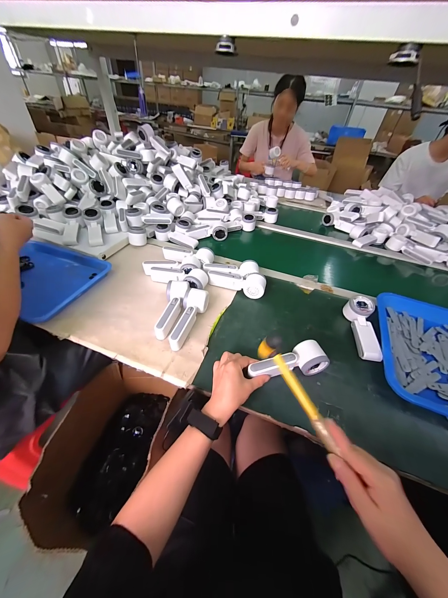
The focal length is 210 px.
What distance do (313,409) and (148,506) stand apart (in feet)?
0.861

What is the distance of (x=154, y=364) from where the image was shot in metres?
0.443

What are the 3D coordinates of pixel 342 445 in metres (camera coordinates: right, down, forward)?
(0.153, 0.189, 0.274)

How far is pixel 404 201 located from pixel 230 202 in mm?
817

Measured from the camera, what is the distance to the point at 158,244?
2.513 feet

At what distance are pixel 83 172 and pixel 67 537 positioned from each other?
116.7cm

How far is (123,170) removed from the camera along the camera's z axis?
0.883 metres

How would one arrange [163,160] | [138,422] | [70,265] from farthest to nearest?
[163,160], [138,422], [70,265]

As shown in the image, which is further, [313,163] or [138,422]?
[313,163]

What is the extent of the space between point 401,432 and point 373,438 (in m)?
0.053

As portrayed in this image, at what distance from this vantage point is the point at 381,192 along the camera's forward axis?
1.071 meters

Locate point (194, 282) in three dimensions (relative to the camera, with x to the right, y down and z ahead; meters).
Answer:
(-0.081, -0.046, 0.574)

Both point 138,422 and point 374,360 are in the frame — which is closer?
point 374,360

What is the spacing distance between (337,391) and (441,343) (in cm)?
32.7

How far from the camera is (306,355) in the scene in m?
0.436

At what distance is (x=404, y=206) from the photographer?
96.7 centimetres

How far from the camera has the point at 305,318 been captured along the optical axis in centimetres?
56.5

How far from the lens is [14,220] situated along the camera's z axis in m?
0.505

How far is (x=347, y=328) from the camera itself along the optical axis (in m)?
0.552

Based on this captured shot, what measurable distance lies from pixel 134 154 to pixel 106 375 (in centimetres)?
90.9

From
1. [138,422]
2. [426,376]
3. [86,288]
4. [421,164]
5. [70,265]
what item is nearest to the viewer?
[426,376]

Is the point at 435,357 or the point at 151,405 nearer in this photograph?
the point at 435,357

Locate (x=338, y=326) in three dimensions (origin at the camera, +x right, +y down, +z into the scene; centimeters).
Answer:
(30.3, 7.3, 56.1)
